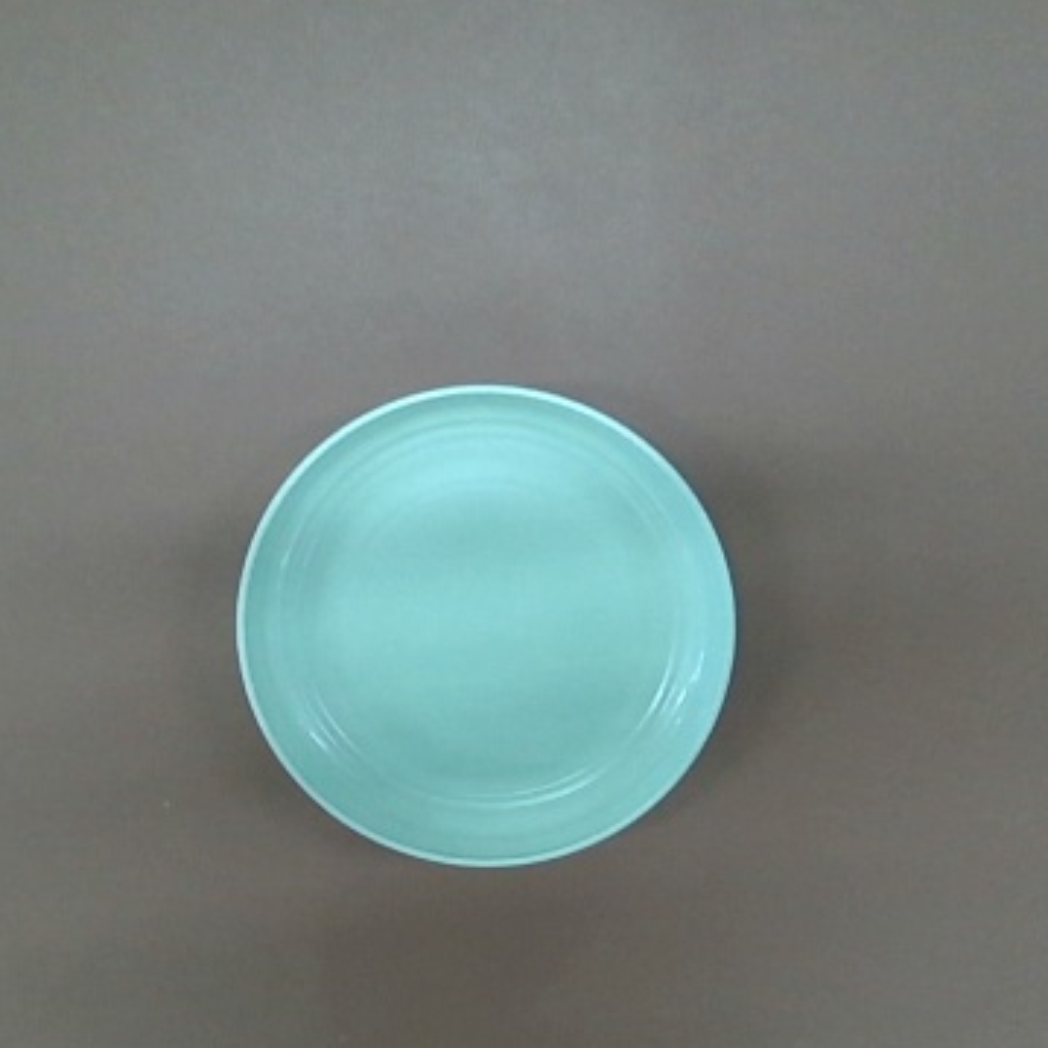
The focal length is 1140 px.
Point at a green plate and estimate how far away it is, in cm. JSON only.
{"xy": [486, 614], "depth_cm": 46.4}
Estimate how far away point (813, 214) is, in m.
0.427
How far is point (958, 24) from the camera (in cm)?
40.8
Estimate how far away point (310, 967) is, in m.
0.518
